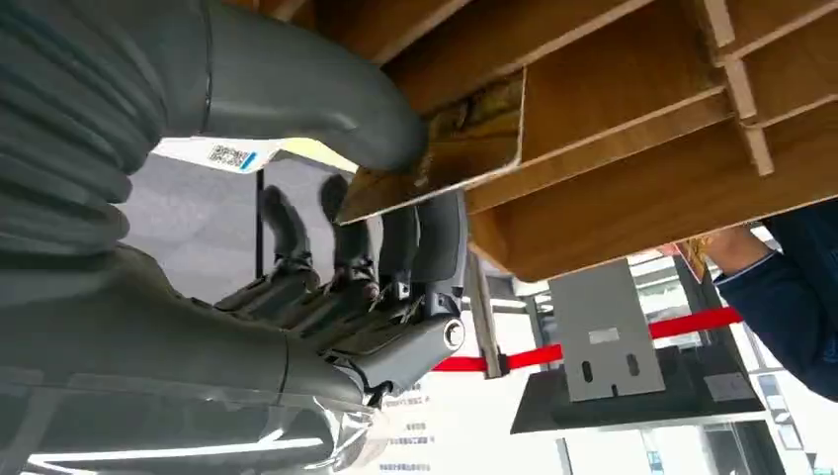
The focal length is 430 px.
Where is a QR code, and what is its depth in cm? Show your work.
Position in the image: (225, 155)
Edges: (212, 152), (246, 160)
Apparent size = √((246 - 212)² + (160 - 152)²) = 35 px
True size ≈ 2.0 cm
Distance from the camera = focal length · true size / apparent size = 430 · 2.0 / 35 = 24.6 cm
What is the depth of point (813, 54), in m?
0.114
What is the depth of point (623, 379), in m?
0.886
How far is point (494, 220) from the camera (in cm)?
19.3
